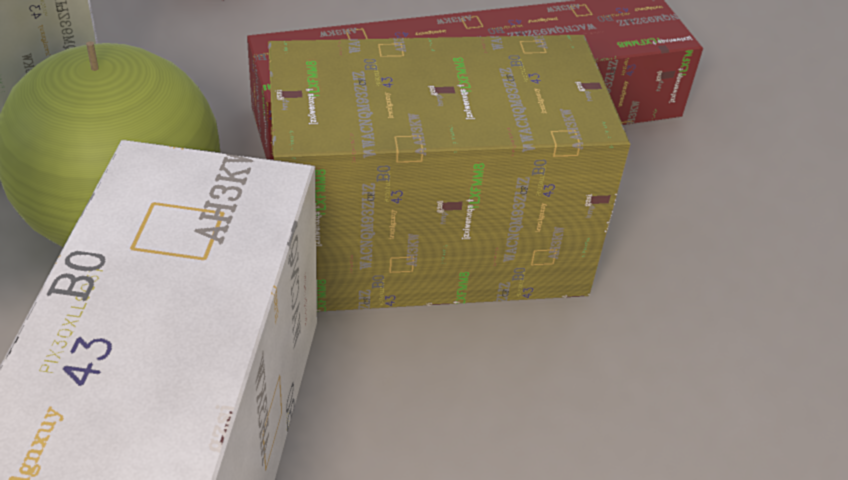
camera to point column 210, row 372 distance pls
Tell me briefly. The estimated depth of point column 210, row 372 from the camera is 25.7 cm.
camera to the box at column 450, row 165 distance pls
Tell me briefly. The estimated depth of the box at column 450, row 165 from the camera is 33.0 cm.
camera to point column 112, row 285 distance pls
Tell me briefly. The estimated depth of point column 112, row 285 from the camera is 27.5 cm.
